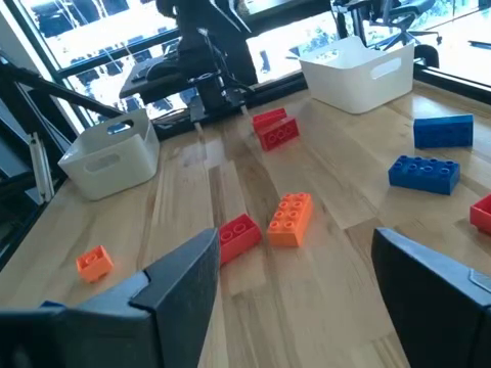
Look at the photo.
fingertip distance (the orange block at <291, 219>): 0.239 metres.
